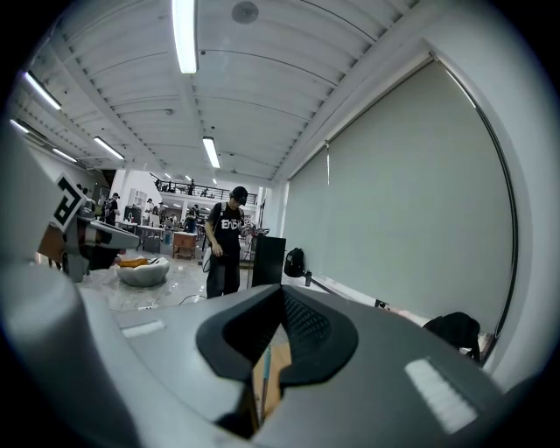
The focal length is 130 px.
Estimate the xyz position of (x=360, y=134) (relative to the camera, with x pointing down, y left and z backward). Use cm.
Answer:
(-97.7, -85.6, -118.6)

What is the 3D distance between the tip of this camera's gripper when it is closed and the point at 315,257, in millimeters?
1838

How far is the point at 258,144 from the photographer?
2.494 metres

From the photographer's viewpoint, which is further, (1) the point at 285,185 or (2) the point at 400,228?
(1) the point at 285,185

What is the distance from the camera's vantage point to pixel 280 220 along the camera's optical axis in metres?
3.337

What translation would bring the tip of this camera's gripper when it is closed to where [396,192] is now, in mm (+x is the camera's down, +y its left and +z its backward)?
(-285, -883, -713)

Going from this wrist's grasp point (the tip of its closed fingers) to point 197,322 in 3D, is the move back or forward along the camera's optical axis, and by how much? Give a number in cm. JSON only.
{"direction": "back", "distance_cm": 6.1}

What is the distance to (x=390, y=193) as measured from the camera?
872 mm

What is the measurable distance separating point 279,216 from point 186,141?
2839mm

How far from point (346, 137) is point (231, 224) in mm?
1764

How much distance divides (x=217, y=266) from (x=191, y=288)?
1.107 m

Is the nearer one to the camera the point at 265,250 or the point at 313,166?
the point at 265,250

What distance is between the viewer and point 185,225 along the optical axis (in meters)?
4.195

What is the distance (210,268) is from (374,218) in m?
1.723

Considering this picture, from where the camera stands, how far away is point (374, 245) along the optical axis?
0.972 m

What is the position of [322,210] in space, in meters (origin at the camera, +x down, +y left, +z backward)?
(-0.164, -0.552, -1.797)

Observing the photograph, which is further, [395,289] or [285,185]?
[285,185]

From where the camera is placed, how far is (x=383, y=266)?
0.861 metres

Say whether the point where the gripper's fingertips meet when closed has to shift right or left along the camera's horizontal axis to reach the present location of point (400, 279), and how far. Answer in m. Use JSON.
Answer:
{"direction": "right", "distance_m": 0.839}

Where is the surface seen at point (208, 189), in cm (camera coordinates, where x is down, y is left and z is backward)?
(-118.5, 268.0, -434.3)

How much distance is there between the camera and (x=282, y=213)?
10.997ft

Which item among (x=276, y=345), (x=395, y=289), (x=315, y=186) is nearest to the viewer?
(x=395, y=289)

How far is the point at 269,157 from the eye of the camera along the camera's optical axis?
2.995m

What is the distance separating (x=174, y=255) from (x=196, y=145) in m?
3.098

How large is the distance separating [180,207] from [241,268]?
3.336m

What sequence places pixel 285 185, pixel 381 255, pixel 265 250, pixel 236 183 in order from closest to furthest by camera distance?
pixel 381 255 → pixel 265 250 → pixel 285 185 → pixel 236 183

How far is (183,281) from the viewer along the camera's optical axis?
1.964 meters
